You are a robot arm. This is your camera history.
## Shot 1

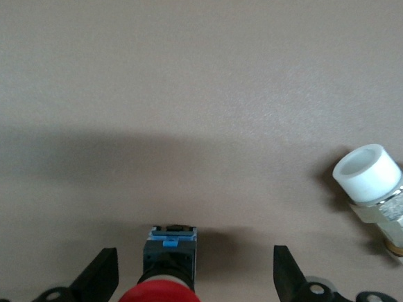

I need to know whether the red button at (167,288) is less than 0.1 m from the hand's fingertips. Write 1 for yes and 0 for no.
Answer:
1
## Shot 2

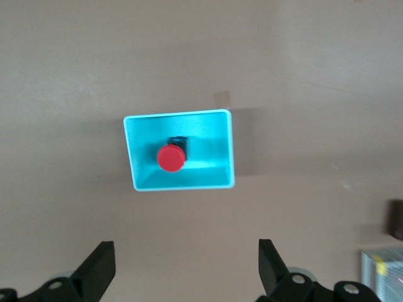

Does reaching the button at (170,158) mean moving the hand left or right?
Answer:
left
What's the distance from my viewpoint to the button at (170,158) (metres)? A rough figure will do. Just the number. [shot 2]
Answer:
0.33
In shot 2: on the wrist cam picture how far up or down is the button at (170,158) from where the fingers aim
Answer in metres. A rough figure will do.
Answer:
0.04 up
